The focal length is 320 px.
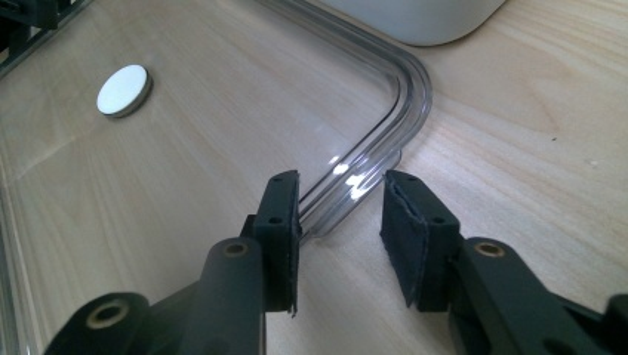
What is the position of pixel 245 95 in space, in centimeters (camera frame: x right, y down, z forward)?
(-3.3, -4.1, 15.9)

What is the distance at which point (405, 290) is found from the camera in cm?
8.6

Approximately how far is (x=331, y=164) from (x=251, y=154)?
3.8 centimetres

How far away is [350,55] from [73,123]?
0.176 meters

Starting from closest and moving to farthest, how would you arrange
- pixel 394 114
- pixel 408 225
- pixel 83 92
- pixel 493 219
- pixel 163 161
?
pixel 408 225 < pixel 493 219 < pixel 394 114 < pixel 163 161 < pixel 83 92

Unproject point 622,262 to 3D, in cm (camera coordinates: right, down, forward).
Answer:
(8.3, 2.3, 8.6)

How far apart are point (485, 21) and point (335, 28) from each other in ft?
0.215

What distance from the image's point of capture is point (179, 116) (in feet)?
0.553

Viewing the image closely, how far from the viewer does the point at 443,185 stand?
11.0cm

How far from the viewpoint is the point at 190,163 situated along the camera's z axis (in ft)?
0.499

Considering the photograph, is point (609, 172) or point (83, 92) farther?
point (83, 92)

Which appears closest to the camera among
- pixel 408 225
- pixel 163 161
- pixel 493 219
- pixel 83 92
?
pixel 408 225

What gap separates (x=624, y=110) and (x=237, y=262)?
0.412 ft

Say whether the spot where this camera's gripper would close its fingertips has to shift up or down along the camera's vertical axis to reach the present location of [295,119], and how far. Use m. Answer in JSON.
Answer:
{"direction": "up", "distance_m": 0.034}

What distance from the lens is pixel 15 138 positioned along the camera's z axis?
0.213m

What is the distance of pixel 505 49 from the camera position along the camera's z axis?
0.406 ft

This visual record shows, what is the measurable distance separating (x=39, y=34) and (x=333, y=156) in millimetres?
294

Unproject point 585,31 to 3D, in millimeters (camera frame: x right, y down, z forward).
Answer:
(99, -53, 116)

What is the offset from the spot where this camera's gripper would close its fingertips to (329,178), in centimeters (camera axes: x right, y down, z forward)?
(-0.2, -0.8, 1.2)

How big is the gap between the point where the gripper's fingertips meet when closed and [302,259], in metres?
0.025

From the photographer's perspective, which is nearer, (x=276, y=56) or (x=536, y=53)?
(x=536, y=53)

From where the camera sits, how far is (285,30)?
0.555 ft

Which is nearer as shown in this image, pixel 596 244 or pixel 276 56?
pixel 596 244

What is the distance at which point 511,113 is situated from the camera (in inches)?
4.44

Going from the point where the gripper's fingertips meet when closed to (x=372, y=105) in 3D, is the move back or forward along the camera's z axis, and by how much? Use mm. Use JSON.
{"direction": "forward", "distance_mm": 20}

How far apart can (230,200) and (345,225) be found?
5.1 cm

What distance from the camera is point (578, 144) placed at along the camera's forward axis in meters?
0.101
